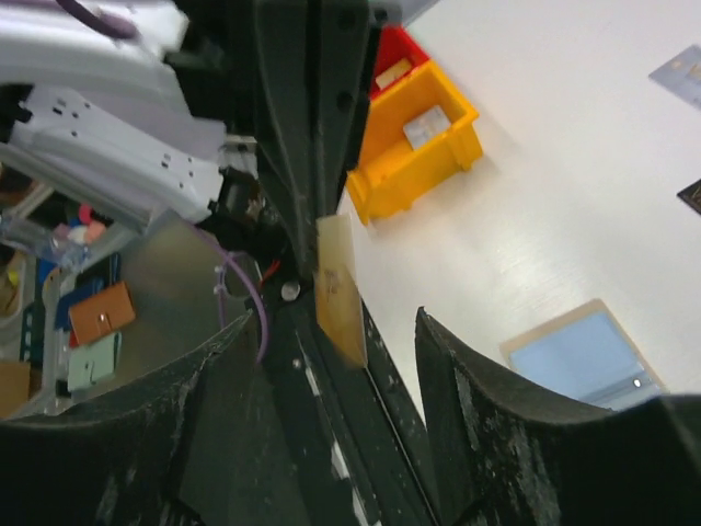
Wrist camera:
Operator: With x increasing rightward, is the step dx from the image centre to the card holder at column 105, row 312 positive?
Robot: no
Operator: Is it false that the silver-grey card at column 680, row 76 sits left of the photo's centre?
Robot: yes
